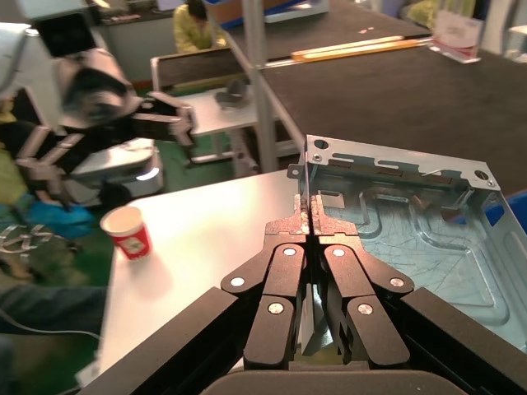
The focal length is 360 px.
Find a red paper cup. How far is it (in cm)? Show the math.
Position in the image: (123, 225)
Opposite edges: (114, 210), (147, 253)
Apparent size = √((147 - 114)² + (253 - 210)²) = 54 px
Physical size ≈ 12.6 cm
Depth = focal length · physical size / apparent size = 360 · 12.6 / 54 = 84.0 cm
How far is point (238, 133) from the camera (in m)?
1.770
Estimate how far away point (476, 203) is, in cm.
19.4
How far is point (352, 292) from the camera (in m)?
0.096
